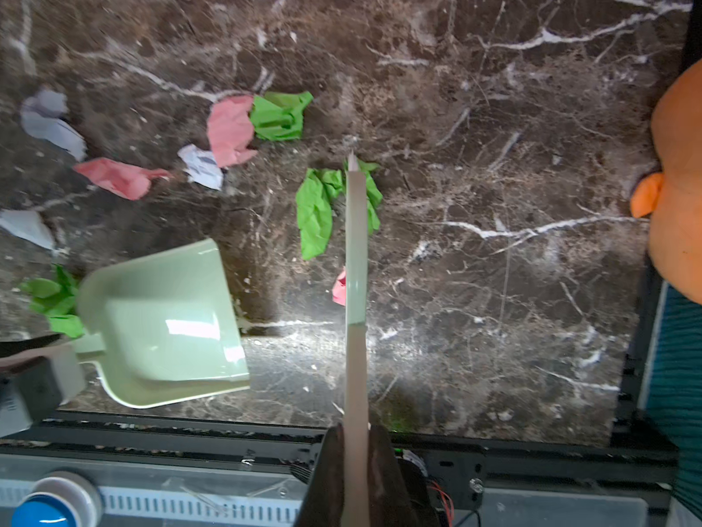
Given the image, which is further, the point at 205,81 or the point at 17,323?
the point at 17,323

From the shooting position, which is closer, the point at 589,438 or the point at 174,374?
the point at 174,374

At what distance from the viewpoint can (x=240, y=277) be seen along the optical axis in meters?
0.318

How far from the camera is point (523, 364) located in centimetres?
31.5

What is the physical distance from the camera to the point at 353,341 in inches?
3.78

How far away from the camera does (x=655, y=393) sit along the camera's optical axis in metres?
0.345

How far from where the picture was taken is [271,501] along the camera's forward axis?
34.7cm

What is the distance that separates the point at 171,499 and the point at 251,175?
377mm

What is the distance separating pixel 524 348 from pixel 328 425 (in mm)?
230

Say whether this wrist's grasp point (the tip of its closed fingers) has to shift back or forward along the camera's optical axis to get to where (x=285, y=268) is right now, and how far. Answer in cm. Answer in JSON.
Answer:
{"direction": "forward", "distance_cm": 22.2}

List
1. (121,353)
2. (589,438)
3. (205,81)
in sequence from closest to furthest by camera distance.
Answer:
1. (121,353)
2. (205,81)
3. (589,438)

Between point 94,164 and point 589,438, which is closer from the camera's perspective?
point 94,164

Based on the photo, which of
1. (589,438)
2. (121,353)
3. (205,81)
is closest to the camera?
(121,353)

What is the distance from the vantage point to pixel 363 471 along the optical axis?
0.253 ft

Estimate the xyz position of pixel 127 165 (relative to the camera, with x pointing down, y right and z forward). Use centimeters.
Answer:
(-9.3, -22.8, 30.5)

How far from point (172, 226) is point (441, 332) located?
0.306 m

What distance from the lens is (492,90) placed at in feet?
0.932

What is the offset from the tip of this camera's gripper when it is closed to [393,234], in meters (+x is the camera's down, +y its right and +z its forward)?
(-0.081, 0.045, 0.212)

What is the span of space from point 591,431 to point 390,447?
1.222 ft

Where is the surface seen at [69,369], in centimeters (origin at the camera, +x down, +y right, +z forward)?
(6.1, -17.4, 18.1)

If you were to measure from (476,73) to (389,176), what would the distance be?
0.387 ft

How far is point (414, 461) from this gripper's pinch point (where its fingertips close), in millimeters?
259

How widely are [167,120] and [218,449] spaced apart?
0.345 m

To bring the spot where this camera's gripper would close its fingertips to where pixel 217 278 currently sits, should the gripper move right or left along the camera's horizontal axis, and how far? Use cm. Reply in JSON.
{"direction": "left", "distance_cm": 13.5}

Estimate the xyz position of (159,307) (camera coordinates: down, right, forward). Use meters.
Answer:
(0.041, -0.187, 0.287)

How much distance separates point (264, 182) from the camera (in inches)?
12.01

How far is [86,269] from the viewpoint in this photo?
32.6cm
